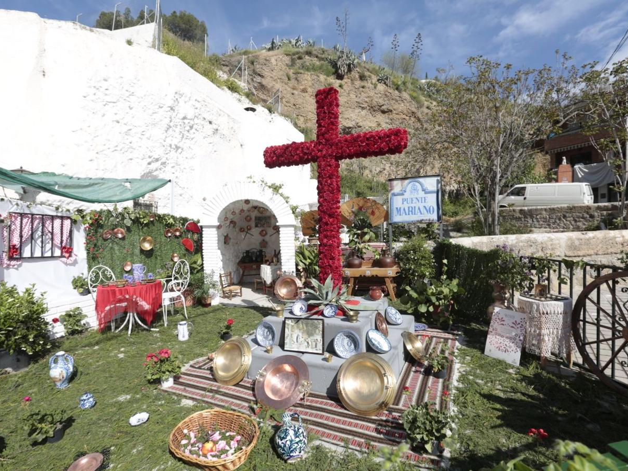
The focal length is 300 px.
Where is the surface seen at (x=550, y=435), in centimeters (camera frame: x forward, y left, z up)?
(293, -219, -186)

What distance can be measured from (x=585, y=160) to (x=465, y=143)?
14.0 metres

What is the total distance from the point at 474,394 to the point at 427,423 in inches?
49.9

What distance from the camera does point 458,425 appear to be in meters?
3.10

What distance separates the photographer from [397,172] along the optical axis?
79.6 ft

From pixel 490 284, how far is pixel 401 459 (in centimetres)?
399

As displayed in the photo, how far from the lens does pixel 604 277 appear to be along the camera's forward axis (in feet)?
12.0

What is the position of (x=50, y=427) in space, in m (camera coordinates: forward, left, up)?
(2.88, 2.59, -1.88)

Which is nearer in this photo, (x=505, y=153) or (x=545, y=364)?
(x=545, y=364)

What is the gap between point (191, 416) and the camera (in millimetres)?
2999

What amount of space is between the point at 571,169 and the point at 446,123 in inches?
509

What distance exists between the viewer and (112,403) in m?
3.56

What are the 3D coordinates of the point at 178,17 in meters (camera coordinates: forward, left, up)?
(30.23, 13.78, 22.01)

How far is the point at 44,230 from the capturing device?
5698mm

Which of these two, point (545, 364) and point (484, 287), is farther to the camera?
point (484, 287)

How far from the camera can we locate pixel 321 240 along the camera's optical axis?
534 cm

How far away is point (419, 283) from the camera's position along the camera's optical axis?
21.5ft

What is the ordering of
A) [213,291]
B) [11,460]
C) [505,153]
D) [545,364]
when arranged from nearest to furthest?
1. [11,460]
2. [545,364]
3. [213,291]
4. [505,153]

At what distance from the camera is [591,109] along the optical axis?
11.6 meters

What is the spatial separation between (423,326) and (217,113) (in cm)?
1254

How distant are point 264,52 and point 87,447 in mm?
36024

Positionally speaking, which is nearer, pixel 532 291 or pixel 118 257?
pixel 532 291

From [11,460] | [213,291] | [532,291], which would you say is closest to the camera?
[11,460]
